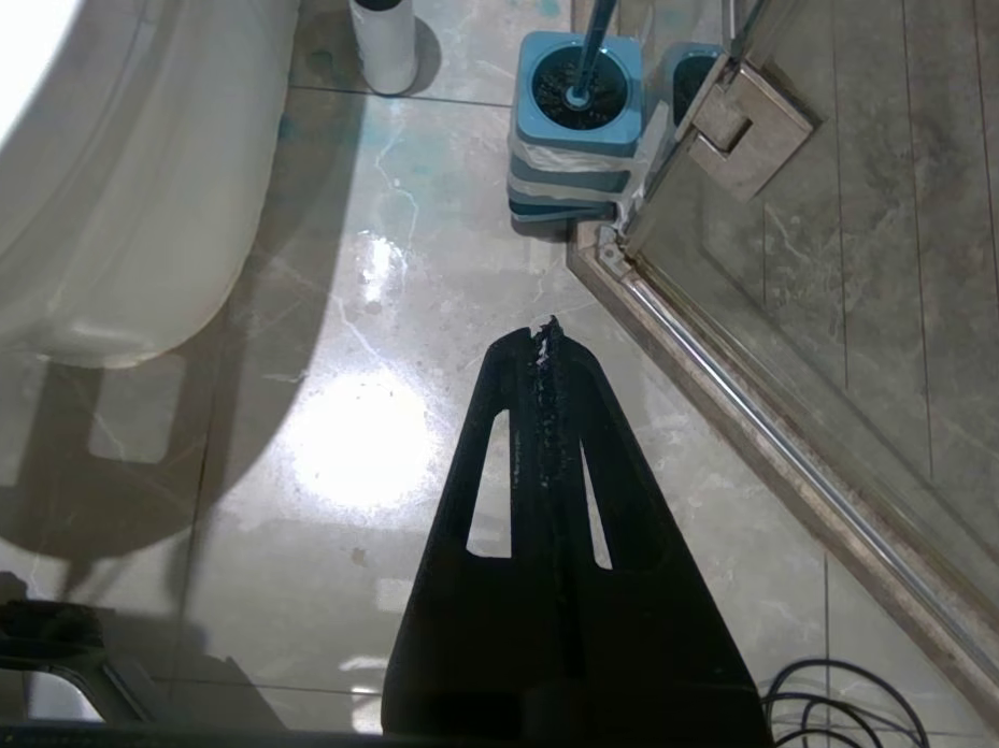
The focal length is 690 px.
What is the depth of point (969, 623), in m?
0.542
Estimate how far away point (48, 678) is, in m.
0.397
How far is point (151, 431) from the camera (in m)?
0.637
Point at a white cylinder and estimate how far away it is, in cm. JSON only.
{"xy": [383, 49], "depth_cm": 65.6}
